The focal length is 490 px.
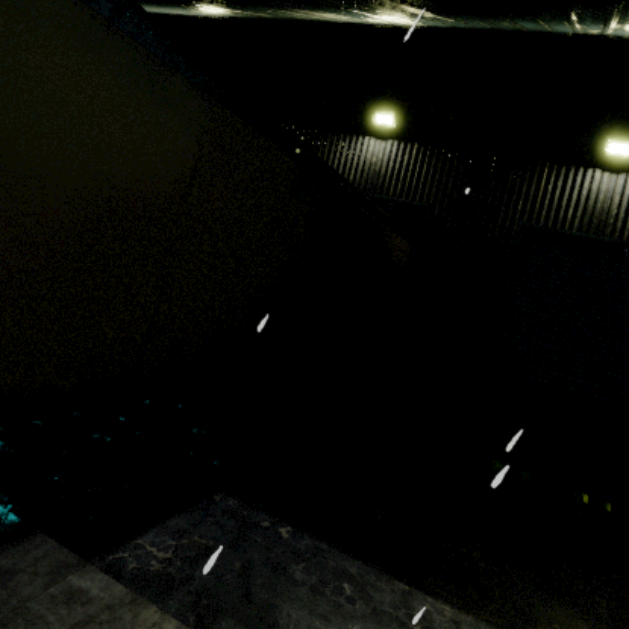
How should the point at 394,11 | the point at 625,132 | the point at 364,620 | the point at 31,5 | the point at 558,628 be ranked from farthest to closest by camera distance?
the point at 625,132 → the point at 394,11 → the point at 558,628 → the point at 364,620 → the point at 31,5

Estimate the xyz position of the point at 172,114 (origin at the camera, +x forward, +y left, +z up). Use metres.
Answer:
(3.67, 1.09, 1.57)

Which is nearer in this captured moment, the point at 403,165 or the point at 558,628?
the point at 558,628

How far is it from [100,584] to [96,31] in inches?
139

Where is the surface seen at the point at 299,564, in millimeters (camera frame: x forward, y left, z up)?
(4993, 118, -2344)

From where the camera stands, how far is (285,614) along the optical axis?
4.30m

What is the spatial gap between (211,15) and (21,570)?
12435 mm

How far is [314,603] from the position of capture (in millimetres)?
4506

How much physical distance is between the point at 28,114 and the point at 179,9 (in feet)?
31.0

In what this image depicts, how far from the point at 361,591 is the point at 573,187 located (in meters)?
8.54

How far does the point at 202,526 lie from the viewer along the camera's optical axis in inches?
206

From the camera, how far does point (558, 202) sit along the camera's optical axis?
31.5ft

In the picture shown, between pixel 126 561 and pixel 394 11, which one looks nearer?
pixel 126 561

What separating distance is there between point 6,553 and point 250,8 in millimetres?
8564

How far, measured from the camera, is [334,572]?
5.00 metres

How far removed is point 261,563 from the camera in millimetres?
4881

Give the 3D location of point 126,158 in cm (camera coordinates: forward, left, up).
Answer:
(345, 133, 114)

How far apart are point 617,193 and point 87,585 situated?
10332mm

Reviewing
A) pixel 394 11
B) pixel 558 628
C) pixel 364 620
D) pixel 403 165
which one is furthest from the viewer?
pixel 403 165

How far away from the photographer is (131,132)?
3410 millimetres

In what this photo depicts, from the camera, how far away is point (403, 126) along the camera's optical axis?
10.9 meters

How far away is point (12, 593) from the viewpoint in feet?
10.7
